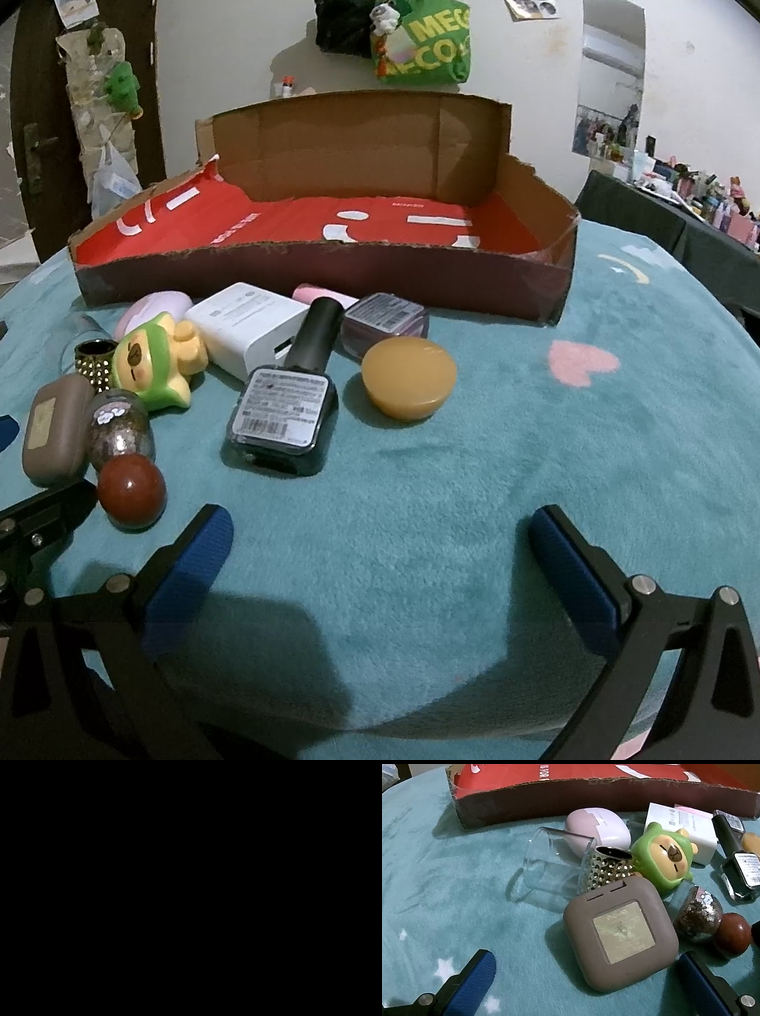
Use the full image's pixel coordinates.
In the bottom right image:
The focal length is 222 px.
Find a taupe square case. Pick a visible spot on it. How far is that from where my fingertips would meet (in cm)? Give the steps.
Where the fingertips would meet: at (585, 948), depth ≈ 13.1 cm
Taupe square case: at (619, 935), depth ≈ 9.6 cm
Ahead = object depth - fingertip depth = 9.6 - 13.1 = -3.5 cm
Right of the fingertips ≈ 1.5 cm
Down from the fingertips ≈ -1.5 cm
Total distance = √(ahead² + right² + down²) = √((-3.5)² + 1.5² + (-1.5)²) = 4.1 cm
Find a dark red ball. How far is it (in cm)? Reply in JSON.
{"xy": [732, 935], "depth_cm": 9.7}
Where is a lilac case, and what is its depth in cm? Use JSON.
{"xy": [597, 828], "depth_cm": 14.8}
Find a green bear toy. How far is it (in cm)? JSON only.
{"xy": [662, 861], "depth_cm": 12.1}
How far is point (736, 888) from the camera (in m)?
0.132
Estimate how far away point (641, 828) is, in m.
0.183
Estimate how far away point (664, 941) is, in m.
0.094
